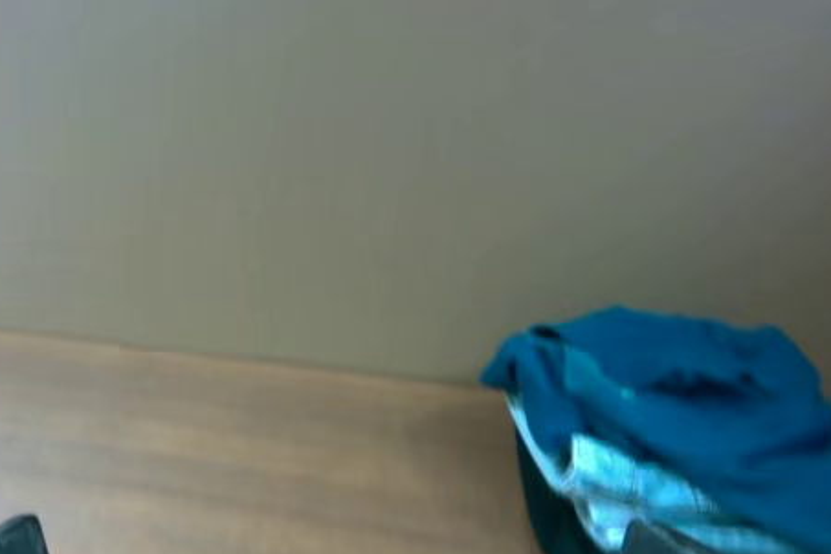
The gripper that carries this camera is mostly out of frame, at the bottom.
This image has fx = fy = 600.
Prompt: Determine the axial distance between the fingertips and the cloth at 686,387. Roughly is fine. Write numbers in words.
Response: twenty-nine centimetres

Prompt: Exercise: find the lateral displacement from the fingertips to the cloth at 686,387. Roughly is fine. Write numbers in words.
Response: right by twenty-three centimetres

